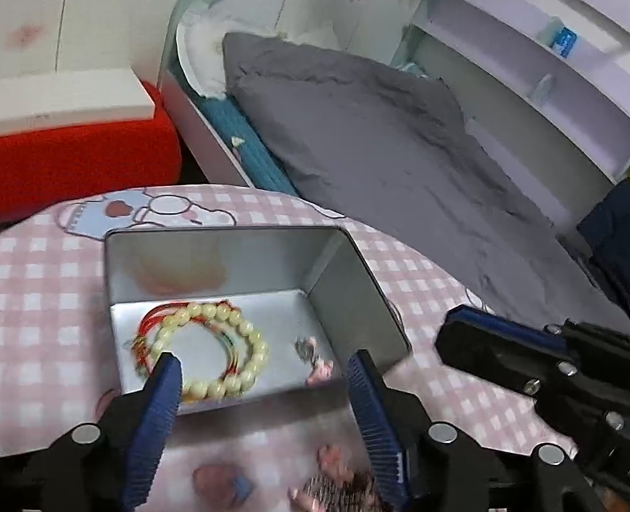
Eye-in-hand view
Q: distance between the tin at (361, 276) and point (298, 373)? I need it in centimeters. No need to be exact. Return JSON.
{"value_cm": 7}
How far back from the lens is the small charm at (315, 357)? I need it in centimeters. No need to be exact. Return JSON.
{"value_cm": 24}
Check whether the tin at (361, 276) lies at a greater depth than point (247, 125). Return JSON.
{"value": false}
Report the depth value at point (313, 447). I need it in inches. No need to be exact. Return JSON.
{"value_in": 8}
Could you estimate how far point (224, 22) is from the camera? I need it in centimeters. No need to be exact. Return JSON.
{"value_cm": 112}
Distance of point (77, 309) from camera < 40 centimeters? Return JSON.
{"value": true}
